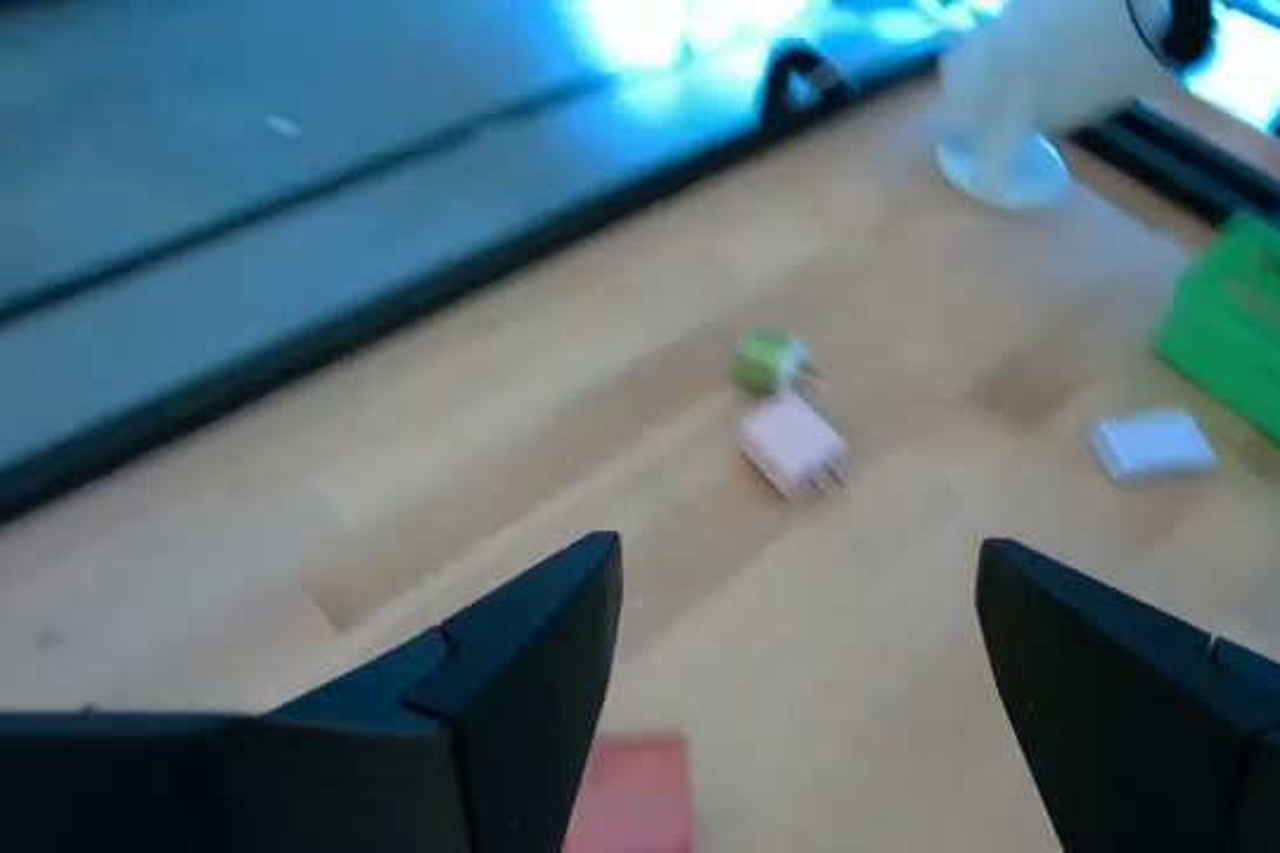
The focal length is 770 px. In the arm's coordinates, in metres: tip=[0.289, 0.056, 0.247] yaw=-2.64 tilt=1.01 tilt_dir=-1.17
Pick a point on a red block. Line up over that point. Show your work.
Red block: pixel (631, 818)
Going straight down, the gripper lands at: (667, 832)
Gap right in the image ≈ -0.012 m
Gap up in the image ≈ 0.004 m
Image right, in the arm's axes = (cos(yaw), sin(yaw)) = (cos(-2.64), sin(-2.64)) = (-0.877, -0.481)
Image up, in the arm's axes = (-sin(yaw), cos(yaw)) = (0.481, -0.877)
Move = gap right × image right + gap up × image up = -0.012 × (-0.877, -0.481) + 0.004 × (0.481, -0.877) = (0.012, 0.002) m
New position = tip + move = (0.289, 0.056) + (0.012, 0.002) = (0.301, 0.058) m
Distance to move = √(0.012² + 0.002²) = 0.012 m
Lined up already (within 0.02 m)? 0.012 < 0.02, so yes
